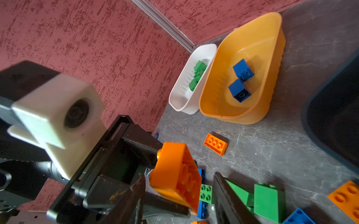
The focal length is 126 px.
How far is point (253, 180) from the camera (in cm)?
23.8
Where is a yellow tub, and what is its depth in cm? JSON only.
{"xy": [252, 39], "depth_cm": 34.4}
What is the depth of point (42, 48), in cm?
47.7
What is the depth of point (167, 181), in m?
0.086
